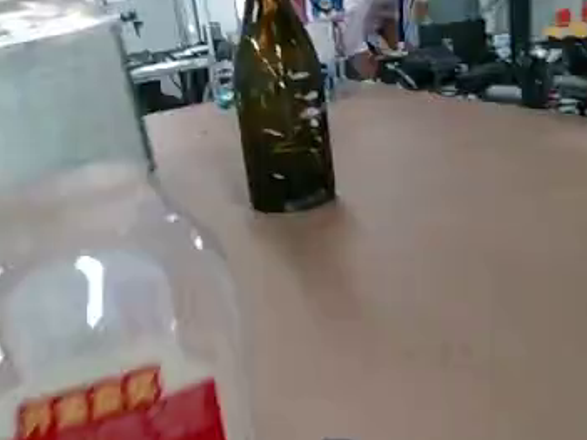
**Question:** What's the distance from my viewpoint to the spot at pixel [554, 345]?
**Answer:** 0.333 m

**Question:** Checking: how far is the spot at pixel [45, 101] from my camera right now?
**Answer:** 0.094 m

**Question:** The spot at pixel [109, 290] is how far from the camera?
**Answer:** 0.098 m

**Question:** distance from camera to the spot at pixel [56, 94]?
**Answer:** 0.095 m

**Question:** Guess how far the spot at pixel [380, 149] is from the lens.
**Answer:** 0.845 m

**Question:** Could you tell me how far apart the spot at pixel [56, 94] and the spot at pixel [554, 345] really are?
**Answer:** 0.299 m

